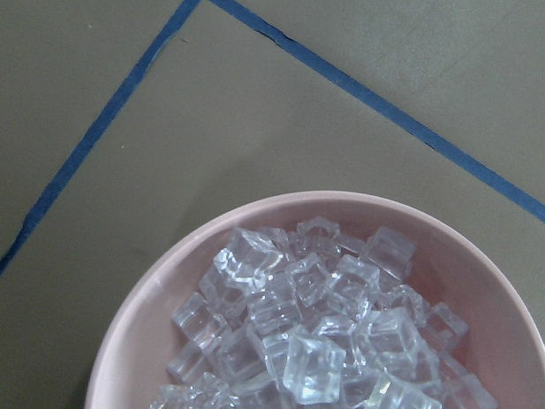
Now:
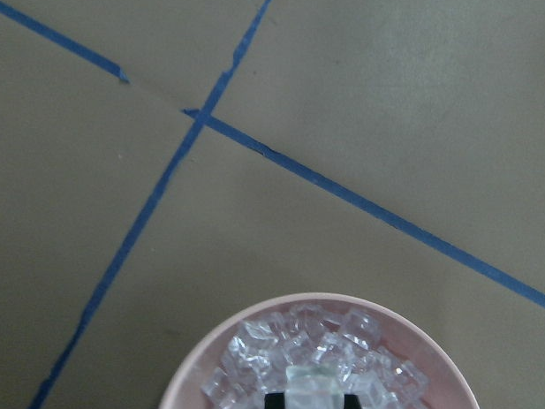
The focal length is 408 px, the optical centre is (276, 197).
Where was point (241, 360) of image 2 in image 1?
[229, 279]
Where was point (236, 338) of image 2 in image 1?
[225, 252]
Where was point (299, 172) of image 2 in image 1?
[319, 68]
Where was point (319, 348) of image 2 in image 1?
[333, 275]
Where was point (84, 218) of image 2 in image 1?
[37, 99]
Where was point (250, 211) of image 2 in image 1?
[252, 111]
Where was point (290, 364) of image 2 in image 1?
[294, 293]
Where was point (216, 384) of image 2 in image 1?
[192, 314]
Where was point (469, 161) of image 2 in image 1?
[529, 75]
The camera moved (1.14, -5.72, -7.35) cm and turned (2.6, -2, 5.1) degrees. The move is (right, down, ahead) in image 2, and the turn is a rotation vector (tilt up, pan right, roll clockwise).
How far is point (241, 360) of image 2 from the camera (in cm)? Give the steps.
Same point in image 1: (229, 279)
Lens distortion: small
Without the rotation = (229, 279) rotated by (-2.6, 2, -5.1) degrees = (251, 301)
Disparity in y = 301 − 360 = -59 px
Pixels from centre = 301 − 197 = 104 px
Depth = (focal length × move down − pixels from centre × move ahead) / disparity = (408 × (-5.72) − 104 × (-7.35)) / (-59) = (-2333.76 − (-764.4)) / (-59) = -1569.36 / (-59) = 26.6 cm
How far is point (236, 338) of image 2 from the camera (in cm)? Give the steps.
Same point in image 1: (225, 252)
Lens distortion: small
Without the rotation = (225, 252) rotated by (-2.6, 2, -5.1) degrees = (245, 274)
Disparity in y = 274 − 338 = -64 px
Pixels from centre = 274 − 197 = 77 px
Depth = (focal length × move down − pixels from centre × move ahead) / disparity = (408 × (-5.72) − 77 × (-7.35)) / (-64) = (-2333.76 − (-565.95)) / (-64) = -1767.81 / (-64) = 27.6 cm
